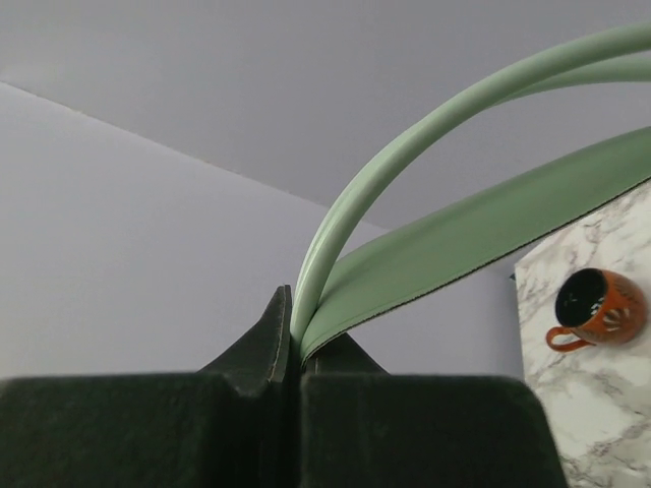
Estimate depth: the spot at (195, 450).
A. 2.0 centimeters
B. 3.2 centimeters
B
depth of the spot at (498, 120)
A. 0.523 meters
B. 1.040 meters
A
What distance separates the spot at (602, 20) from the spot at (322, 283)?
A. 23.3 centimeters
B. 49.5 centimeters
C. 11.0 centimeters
B
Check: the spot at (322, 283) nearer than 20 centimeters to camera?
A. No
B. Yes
B
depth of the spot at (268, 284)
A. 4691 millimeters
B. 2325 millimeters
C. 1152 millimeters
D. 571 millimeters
D
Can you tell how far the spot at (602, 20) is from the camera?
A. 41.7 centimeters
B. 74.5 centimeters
A
